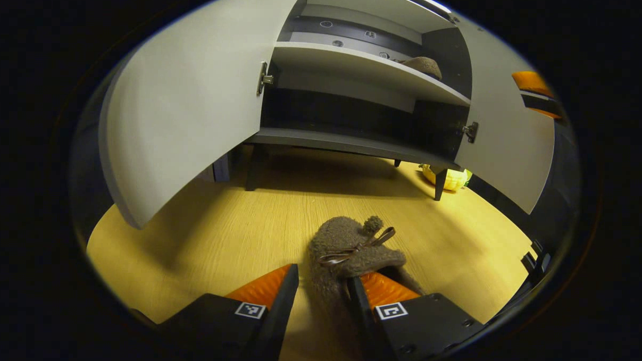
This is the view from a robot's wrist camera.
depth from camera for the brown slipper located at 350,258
Roughly 5 inches.
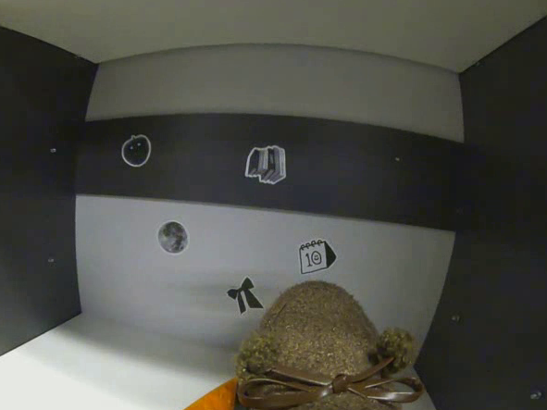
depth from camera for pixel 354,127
Roughly 12 inches.
